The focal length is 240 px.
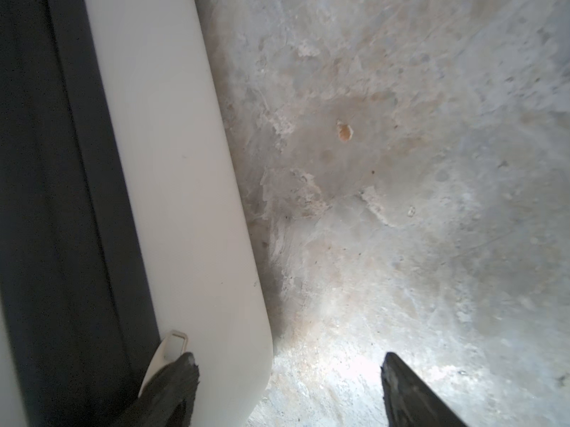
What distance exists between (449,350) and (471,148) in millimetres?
91

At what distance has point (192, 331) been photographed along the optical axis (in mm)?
103

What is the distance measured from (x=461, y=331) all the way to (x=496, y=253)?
0.126ft

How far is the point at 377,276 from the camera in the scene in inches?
5.24

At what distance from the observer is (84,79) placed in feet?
0.286

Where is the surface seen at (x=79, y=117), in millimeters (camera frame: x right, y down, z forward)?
(-69, -30, 82)

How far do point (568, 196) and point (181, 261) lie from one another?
6.25 inches

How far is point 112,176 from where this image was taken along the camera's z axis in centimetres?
8.7

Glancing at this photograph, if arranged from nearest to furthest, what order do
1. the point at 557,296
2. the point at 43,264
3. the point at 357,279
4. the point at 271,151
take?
the point at 43,264 < the point at 557,296 < the point at 357,279 < the point at 271,151

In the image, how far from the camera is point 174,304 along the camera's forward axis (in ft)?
0.321

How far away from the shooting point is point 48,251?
66mm

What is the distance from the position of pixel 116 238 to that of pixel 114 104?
0.051m

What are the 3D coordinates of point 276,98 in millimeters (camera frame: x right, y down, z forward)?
(-6, -69, 160)

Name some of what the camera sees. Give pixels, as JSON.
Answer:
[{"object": "black zipper band", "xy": [46, 221]}]

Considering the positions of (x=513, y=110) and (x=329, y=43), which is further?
(x=329, y=43)

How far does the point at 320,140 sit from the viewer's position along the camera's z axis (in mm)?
146

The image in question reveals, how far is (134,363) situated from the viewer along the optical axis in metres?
0.076

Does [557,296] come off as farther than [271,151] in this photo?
No
